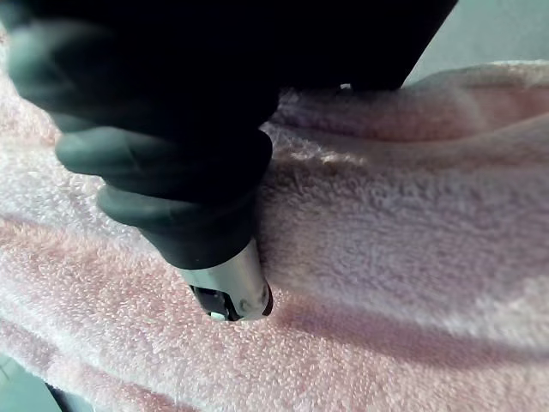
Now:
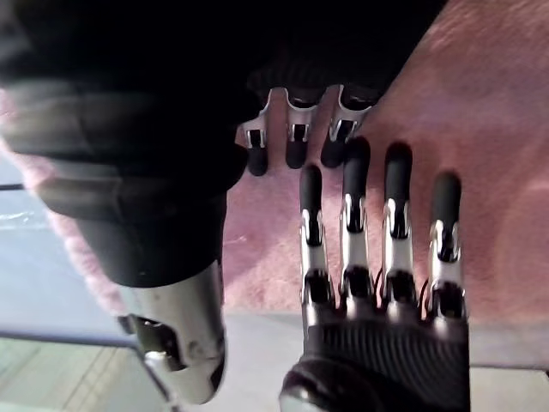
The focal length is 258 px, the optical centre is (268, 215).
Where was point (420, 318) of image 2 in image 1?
moved
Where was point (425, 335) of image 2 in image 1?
moved
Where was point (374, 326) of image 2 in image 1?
moved
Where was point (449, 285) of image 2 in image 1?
moved
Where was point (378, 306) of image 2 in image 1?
moved
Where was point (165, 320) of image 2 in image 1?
on the gripper
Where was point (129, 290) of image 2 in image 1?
on the gripper
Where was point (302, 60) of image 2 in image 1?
on the gripper
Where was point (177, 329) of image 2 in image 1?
on the gripper
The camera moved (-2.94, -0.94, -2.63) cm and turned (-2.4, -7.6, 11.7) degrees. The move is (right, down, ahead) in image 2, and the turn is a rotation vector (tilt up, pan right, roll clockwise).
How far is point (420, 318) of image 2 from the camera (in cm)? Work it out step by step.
Match in image 1: it moved, so can't triangulate
Estimated depth: about 12.3 cm
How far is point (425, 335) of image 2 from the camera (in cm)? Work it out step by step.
Match in image 1: it moved, so can't triangulate
Estimated depth: about 11.7 cm
